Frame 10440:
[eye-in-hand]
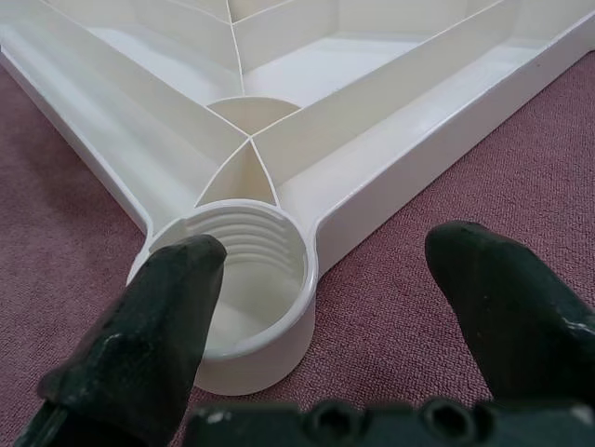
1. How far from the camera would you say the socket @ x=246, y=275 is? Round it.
Its depth is about 13 centimetres.
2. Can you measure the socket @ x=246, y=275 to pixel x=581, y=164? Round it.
Around 17 centimetres, point to point.
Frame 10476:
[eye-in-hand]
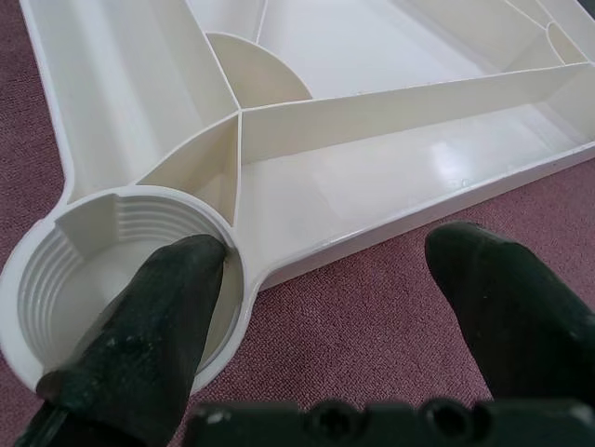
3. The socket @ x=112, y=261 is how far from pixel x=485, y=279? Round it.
Around 9 centimetres.
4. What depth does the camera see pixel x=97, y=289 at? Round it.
9 centimetres.
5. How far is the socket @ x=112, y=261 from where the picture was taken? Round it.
Its depth is about 10 centimetres.
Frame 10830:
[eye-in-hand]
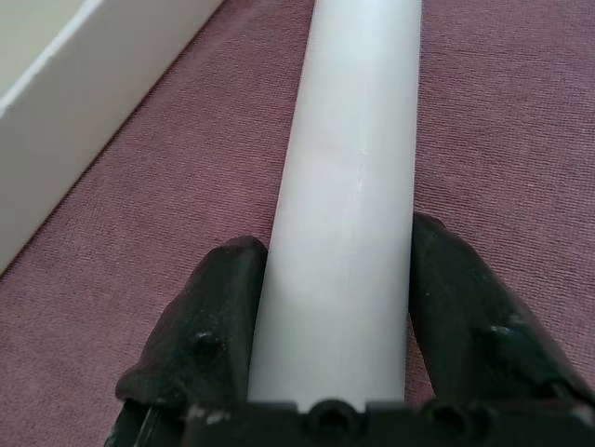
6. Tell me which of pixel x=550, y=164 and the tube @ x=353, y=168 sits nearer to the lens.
The tube @ x=353, y=168 is nearer.
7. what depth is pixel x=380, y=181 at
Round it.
It's 9 centimetres away.
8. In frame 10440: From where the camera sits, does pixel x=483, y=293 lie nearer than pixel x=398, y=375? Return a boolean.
True
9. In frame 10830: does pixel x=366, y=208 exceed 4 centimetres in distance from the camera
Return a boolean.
True
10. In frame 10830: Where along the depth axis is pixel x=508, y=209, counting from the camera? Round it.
Looks like 11 centimetres.
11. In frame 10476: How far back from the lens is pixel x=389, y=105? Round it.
18 centimetres, roughly.
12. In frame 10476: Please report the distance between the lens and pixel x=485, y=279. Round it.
8 centimetres or so.
